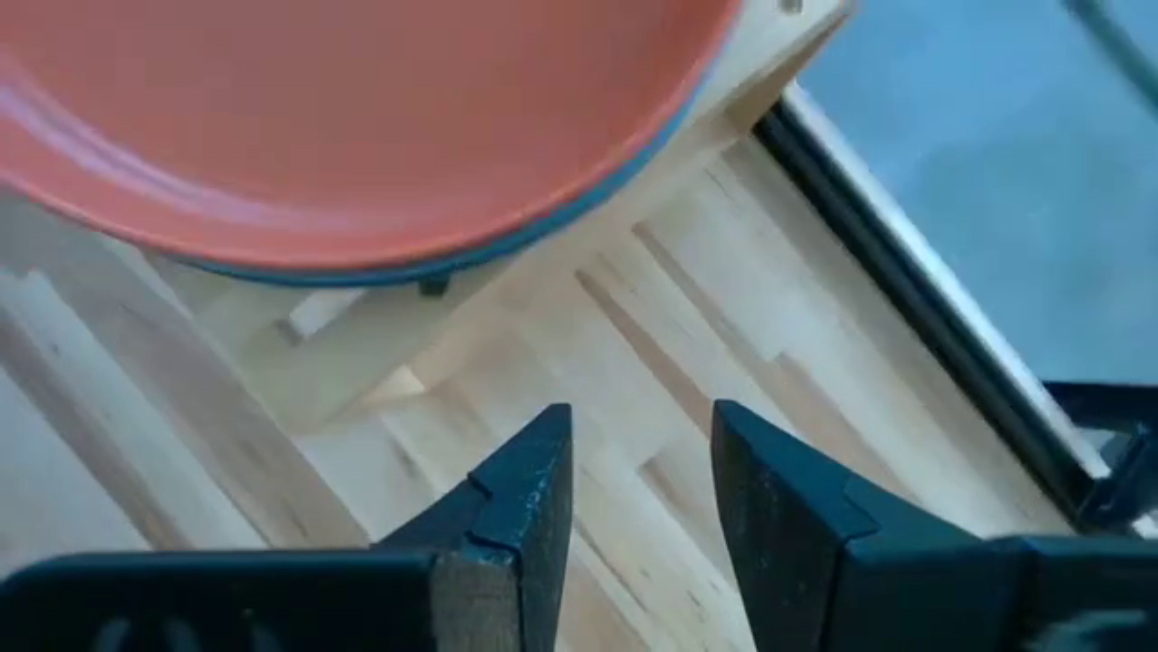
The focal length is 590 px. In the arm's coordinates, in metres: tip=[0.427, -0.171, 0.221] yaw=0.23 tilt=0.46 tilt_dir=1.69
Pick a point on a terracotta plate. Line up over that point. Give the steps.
Terracotta plate: pixel (299, 134)
Where the gripper would land: (586, 400)
Error right in the picture: about -0.080 m
Error up in the picture: about 0.068 m
Picture right, in the arm's axes = (cos(yaw), sin(yaw)) = (cos(0.23), sin(0.23)) = (0.974, 0.228)
Picture up, in the arm's axes = (-sin(yaw), cos(yaw)) = (-0.228, 0.974)
Move = error right * picture right + error up * picture up = -0.080 * (0.974, 0.228) + 0.068 * (-0.228, 0.974) = (-0.093, 0.048) m
Target = tip + move = (0.427, -0.171) + (-0.093, 0.048) = (0.334, -0.123) m
Length of the move = sqrt((-0.093)^2 + 0.048^2) = 0.105 m
Lined up before moving (within 0.02 m)? 0.105 >= 0.02, so no
